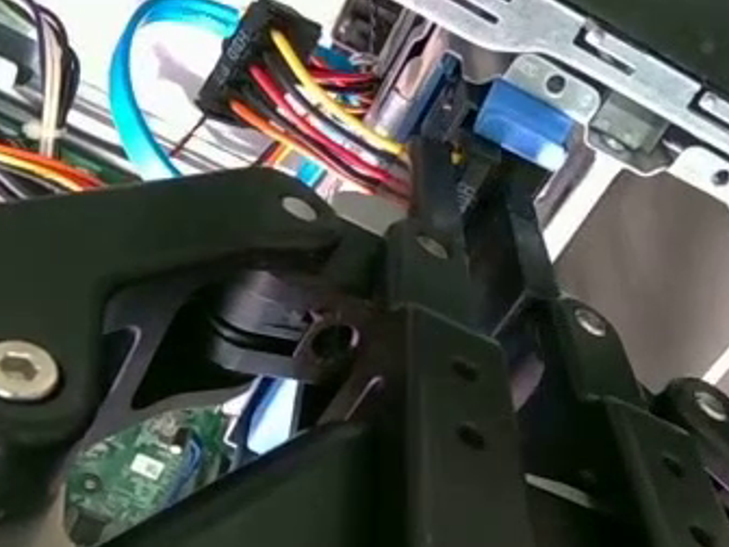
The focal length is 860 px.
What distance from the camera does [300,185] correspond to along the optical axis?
11.8 centimetres

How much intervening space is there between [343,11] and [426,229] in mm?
165

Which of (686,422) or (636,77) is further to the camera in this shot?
(636,77)

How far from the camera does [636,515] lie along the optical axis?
3.42 inches

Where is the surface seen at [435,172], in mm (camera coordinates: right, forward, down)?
(12, 140, -17)

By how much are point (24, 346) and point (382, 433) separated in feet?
0.114

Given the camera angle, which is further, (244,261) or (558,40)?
(558,40)

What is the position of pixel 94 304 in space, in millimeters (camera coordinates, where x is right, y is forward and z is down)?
(-26, 83, 3)

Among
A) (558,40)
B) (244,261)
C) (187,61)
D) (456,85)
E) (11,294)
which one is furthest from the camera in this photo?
(187,61)

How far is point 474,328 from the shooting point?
107mm

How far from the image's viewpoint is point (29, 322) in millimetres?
78

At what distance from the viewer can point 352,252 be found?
118 mm

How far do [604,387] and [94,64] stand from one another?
261mm

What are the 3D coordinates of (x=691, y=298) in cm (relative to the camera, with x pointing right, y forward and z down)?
(8.3, 21.5, 0.6)

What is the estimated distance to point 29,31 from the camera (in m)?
0.308

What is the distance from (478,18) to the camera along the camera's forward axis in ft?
0.432

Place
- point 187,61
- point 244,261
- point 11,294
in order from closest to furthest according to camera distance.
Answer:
point 11,294 → point 244,261 → point 187,61

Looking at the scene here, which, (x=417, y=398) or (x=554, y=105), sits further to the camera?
(x=554, y=105)

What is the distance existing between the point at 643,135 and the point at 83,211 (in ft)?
0.332

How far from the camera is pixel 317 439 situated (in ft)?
0.282

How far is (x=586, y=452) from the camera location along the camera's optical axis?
0.101 meters

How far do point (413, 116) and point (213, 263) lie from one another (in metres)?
0.078

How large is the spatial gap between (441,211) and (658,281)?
0.140m
